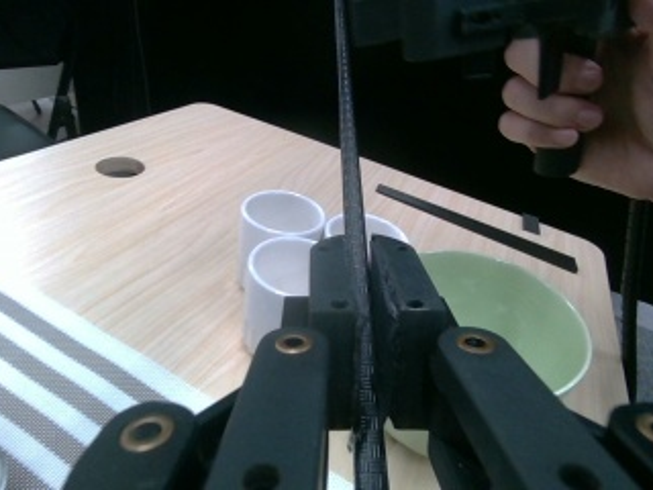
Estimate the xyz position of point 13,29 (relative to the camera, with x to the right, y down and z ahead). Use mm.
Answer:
(-568, -390, 783)

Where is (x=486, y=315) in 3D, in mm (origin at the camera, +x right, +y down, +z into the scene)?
(107, 47, 299)

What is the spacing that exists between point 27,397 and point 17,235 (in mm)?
164

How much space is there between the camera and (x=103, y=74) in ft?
4.489

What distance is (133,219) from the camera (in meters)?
0.400

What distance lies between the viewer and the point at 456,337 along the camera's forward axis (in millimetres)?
71

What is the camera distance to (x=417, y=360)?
7.5 cm

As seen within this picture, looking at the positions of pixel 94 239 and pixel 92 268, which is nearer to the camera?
pixel 92 268

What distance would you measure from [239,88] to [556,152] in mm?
1224

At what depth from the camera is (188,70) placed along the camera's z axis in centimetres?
138.9

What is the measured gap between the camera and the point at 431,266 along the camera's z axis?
0.967 feet

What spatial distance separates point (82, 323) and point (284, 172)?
30.5 cm

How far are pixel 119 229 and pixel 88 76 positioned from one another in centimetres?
122.2

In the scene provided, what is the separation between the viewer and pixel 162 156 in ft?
1.678

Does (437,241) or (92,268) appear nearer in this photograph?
(92,268)

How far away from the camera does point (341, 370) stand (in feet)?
0.250

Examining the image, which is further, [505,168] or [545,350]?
[505,168]
